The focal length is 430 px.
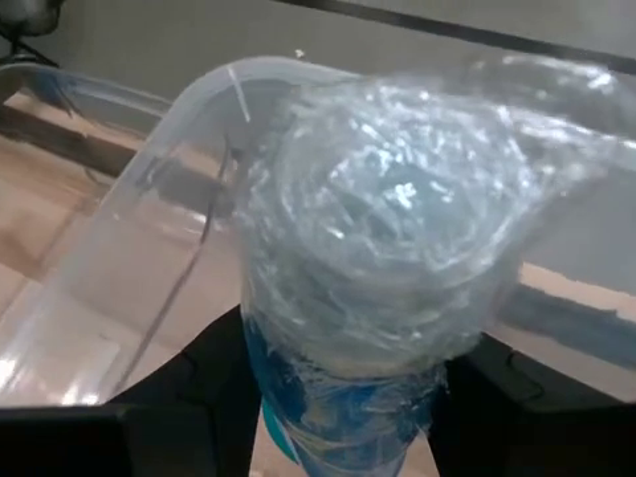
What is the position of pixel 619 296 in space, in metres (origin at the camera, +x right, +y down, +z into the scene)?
(0.172, 0.033, 0.253)

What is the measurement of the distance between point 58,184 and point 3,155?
6.9 centimetres

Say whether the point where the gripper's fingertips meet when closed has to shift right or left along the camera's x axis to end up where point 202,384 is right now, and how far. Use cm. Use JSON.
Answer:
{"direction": "left", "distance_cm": 2.3}

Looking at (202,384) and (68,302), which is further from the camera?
(68,302)

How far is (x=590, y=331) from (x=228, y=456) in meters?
0.25

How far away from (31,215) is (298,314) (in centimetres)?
32.9

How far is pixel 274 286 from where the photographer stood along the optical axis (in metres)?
0.07

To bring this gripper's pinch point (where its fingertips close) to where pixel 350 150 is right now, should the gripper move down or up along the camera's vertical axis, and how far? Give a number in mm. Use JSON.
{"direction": "up", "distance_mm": 35}

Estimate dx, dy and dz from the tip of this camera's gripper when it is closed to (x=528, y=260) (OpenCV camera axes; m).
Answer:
(0.122, -0.005, 0.159)

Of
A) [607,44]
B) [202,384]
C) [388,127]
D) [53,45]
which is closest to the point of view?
[202,384]

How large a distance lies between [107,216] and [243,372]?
0.28 meters

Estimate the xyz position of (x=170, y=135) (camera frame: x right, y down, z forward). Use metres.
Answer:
(-0.053, -0.037, 0.152)

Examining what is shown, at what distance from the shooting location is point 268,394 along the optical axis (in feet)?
0.29

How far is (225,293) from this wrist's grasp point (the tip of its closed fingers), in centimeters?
18.2

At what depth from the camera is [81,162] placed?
33.5 centimetres

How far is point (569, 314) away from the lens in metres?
0.25

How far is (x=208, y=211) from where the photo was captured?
0.31m

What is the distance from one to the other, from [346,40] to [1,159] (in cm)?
134.7

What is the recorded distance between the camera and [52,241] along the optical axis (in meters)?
0.31

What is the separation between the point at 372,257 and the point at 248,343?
1.15 inches

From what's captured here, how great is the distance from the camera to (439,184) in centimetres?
7.9

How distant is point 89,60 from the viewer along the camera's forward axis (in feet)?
5.09

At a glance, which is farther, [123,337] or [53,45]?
[53,45]

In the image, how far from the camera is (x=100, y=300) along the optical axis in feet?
0.93

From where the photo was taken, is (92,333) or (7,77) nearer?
(92,333)

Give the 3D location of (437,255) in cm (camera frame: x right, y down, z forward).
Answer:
(2.0, 0.3, 7.4)

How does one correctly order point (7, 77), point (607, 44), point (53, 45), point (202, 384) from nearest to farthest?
point (202, 384), point (7, 77), point (607, 44), point (53, 45)
